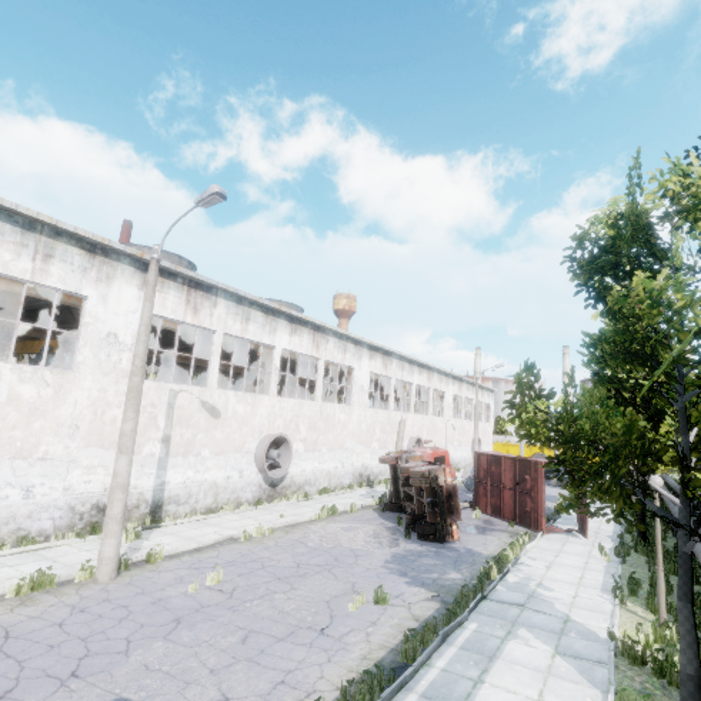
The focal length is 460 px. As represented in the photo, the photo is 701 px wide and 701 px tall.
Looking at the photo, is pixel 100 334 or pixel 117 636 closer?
pixel 117 636

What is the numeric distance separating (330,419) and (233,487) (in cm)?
832

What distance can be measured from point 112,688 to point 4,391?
33.4 ft

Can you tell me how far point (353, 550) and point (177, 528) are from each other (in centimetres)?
676

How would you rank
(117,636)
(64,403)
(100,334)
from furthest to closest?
1. (100,334)
2. (64,403)
3. (117,636)

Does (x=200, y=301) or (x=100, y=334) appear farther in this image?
(x=200, y=301)

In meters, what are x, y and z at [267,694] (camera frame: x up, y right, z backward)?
(-5.45, -1.29, -7.44)

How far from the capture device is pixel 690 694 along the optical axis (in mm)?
6277

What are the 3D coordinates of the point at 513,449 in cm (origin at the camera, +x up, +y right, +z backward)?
(-1592, 2640, -7290)

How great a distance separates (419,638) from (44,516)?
12446mm

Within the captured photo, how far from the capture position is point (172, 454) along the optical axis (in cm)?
1894

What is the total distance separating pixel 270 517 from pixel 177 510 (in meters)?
3.85

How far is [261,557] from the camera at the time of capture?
14.6m

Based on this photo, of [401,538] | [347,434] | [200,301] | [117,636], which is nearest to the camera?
[117,636]

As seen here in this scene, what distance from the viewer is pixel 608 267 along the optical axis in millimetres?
7526

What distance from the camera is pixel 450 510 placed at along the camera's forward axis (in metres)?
17.6

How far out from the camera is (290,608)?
10.8 m

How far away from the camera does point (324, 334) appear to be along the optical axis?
28.2 metres

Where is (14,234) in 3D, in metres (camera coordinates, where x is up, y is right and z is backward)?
(3.53, -10.19, -14.38)

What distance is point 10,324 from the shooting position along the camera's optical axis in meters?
30.4

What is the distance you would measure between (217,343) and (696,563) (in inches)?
786

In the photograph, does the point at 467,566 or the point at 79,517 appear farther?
the point at 79,517

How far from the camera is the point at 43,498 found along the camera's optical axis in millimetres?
14984
